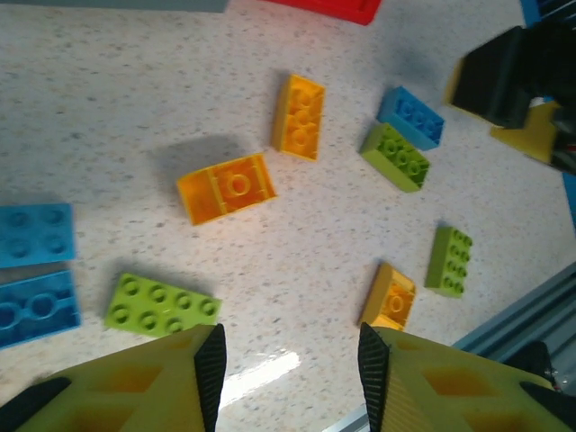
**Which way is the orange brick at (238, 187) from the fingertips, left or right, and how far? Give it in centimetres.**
3.5 cm left.

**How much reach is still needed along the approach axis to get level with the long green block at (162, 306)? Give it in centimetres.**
~9.4 cm.

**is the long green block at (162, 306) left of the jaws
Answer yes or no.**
Yes.

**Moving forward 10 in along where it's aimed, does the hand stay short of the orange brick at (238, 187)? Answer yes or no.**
No.

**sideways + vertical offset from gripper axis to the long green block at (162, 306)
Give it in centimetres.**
7.9 cm left / 7.2 cm down.

